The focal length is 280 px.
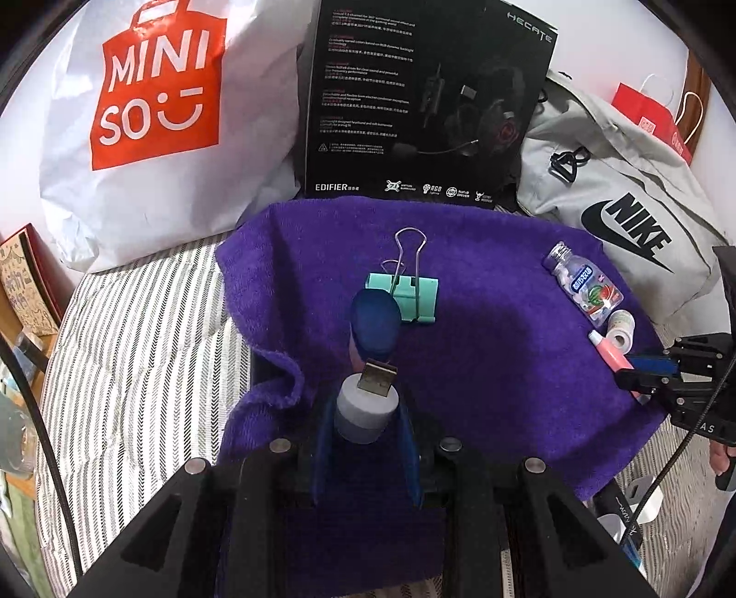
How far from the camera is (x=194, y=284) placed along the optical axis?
172mm

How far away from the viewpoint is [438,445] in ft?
0.24

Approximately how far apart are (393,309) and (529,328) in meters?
0.12

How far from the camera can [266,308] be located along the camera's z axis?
122 mm

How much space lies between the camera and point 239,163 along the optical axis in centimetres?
15.4

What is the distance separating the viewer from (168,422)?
0.383ft

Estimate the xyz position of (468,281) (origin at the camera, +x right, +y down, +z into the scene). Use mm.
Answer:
(77, -28, 196)

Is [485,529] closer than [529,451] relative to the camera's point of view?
Yes

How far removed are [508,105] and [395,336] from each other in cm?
24.2

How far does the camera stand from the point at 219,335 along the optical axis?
152 millimetres

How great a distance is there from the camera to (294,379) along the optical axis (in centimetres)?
10.4

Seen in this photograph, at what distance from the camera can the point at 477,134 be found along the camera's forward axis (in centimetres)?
20.4

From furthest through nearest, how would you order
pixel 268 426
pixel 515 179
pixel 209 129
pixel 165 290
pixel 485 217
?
pixel 515 179, pixel 485 217, pixel 165 290, pixel 209 129, pixel 268 426

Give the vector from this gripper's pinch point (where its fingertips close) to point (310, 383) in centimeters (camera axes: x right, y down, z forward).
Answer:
(-2.6, -0.4, 0.3)

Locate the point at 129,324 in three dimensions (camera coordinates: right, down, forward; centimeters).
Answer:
(-16.1, 0.3, 14.5)

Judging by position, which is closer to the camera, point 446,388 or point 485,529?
point 485,529

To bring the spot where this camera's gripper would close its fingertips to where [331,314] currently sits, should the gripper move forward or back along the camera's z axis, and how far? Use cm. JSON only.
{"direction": "forward", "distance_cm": 3.1}

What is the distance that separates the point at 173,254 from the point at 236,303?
0.413 feet

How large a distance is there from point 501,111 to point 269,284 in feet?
0.82

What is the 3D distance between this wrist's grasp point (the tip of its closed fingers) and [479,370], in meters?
0.07

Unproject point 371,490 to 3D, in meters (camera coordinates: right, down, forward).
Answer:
(0.004, 0.076, 0.110)

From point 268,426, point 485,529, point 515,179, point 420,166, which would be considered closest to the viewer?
point 485,529

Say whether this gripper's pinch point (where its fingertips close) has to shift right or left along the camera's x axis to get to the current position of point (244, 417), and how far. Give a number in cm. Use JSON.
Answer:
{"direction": "left", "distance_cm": 4.1}

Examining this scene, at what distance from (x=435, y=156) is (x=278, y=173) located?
5.46 inches

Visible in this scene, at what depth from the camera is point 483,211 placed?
204mm

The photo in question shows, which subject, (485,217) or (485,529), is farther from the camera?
(485,217)

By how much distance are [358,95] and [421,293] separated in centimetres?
16.0
